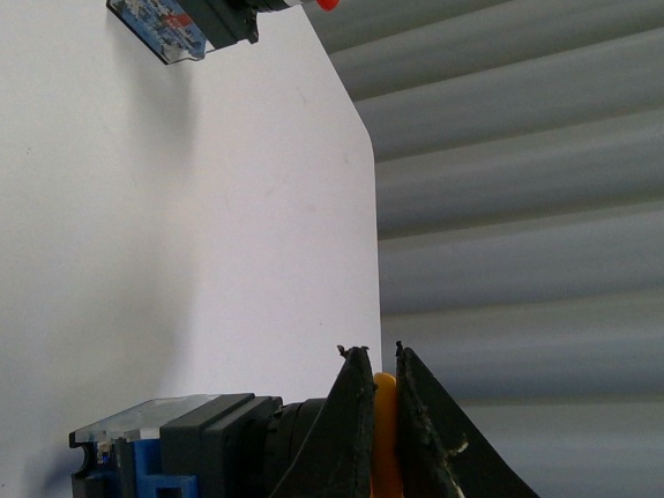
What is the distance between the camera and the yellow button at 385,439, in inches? The depth is 3.3in.
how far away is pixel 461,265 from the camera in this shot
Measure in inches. 28.2in, roughly.
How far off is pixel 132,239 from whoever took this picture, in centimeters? Approximately 16.2cm.
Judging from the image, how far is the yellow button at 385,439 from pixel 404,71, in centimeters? 86.2cm
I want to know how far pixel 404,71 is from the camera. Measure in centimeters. 85.4cm, roughly.
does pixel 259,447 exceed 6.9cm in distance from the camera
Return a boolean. True
